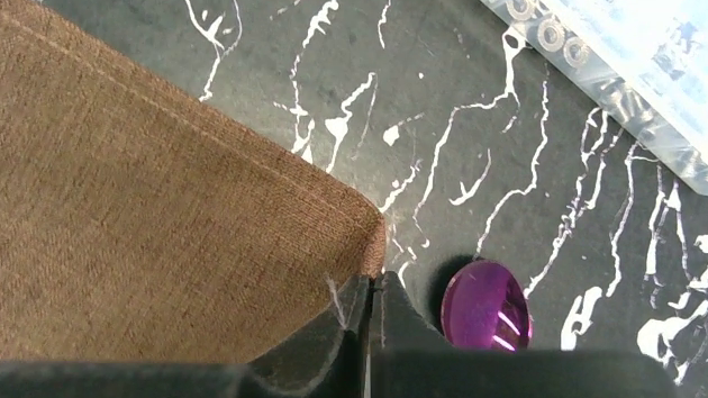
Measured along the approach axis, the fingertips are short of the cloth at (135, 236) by 1.6 cm.
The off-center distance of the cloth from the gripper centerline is 7.6 cm to the left.
